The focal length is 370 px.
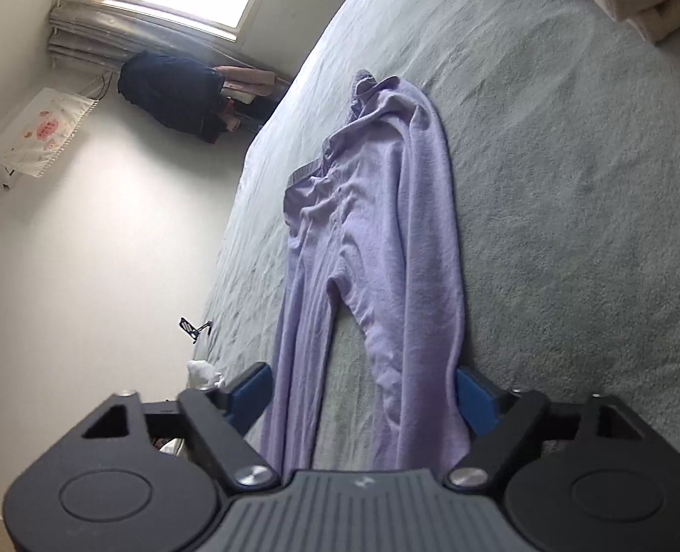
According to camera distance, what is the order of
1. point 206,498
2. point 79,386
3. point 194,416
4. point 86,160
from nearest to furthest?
point 206,498
point 194,416
point 79,386
point 86,160

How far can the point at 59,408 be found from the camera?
1.398m

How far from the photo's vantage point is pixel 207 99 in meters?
2.257

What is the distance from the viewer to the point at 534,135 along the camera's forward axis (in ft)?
0.487

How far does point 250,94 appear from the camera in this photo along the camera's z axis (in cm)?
239.1

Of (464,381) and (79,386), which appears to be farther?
(79,386)

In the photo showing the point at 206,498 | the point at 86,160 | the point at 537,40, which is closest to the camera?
the point at 206,498

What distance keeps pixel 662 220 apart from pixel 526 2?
7.48 inches

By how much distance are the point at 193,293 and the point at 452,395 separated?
7.096ft

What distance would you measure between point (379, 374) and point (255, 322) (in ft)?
1.286

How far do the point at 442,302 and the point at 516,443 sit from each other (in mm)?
109

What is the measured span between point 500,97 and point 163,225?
234.9 centimetres

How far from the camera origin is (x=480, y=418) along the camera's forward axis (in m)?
0.102

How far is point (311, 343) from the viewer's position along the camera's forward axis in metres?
0.300

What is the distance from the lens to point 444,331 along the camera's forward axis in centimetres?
16.0

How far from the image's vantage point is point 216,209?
241.2 centimetres

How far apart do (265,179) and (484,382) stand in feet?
3.253

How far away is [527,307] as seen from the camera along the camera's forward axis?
128mm

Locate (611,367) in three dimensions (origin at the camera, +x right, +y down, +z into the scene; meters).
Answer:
(0.083, 0.028, 0.088)

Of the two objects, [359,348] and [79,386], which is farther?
[79,386]

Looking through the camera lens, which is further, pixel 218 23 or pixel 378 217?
pixel 218 23

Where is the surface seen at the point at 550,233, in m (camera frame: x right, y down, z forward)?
(0.083, -0.017, 0.127)

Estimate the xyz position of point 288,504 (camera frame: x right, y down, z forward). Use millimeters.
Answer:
(-8, 34, 47)
